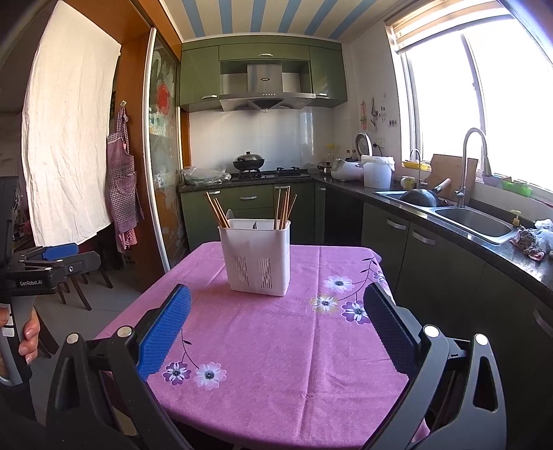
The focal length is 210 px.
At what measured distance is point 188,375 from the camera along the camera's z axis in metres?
0.254

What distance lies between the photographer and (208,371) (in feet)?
0.866

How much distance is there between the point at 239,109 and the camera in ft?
6.995

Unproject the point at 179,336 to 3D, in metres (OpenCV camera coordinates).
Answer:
(-0.177, 0.202, 0.332)

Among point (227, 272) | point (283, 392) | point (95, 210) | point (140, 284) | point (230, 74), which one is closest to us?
point (283, 392)

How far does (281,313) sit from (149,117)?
60.72 inches

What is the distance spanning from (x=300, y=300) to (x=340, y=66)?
2425 millimetres

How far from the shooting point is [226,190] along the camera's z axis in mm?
1886

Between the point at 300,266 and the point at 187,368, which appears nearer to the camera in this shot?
the point at 187,368

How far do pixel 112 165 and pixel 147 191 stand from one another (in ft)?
1.097

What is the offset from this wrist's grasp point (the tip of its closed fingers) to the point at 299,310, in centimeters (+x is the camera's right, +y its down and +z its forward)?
(4.9, 12.8, 27.5)

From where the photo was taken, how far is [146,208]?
4.234ft

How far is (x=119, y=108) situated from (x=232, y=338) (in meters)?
1.647

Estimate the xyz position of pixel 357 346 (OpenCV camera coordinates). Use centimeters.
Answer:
(14.0, 19.8, 29.8)

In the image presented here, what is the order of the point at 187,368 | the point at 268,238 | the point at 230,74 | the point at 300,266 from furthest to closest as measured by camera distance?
1. the point at 230,74
2. the point at 300,266
3. the point at 268,238
4. the point at 187,368

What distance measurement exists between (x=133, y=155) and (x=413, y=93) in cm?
219.5

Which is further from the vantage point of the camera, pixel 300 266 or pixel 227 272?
pixel 300 266

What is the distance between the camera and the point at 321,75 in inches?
69.86

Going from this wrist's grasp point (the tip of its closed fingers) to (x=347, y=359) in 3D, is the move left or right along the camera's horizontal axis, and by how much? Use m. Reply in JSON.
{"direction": "right", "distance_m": 0.114}

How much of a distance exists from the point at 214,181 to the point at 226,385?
1.900 meters

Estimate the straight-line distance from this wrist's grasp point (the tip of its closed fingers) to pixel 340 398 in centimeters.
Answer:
22.9

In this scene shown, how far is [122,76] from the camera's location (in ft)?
3.149

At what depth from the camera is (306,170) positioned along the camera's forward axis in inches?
92.92

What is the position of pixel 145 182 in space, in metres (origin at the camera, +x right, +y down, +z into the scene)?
(-0.874, -0.312, 1.229)

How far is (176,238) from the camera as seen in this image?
5.632 feet

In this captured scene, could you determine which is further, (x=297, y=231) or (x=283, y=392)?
(x=297, y=231)

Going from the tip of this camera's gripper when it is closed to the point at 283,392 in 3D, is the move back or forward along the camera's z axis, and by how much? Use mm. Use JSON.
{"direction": "forward", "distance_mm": 103}
